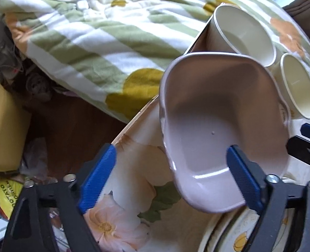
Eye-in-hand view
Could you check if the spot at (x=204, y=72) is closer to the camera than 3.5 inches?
no
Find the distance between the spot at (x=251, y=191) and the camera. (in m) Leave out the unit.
0.068
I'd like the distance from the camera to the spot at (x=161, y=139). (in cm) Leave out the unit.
17.5
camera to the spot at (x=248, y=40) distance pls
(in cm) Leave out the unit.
20.1
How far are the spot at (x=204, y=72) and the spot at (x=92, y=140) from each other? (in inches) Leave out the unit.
32.0
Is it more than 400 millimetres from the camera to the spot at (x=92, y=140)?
yes
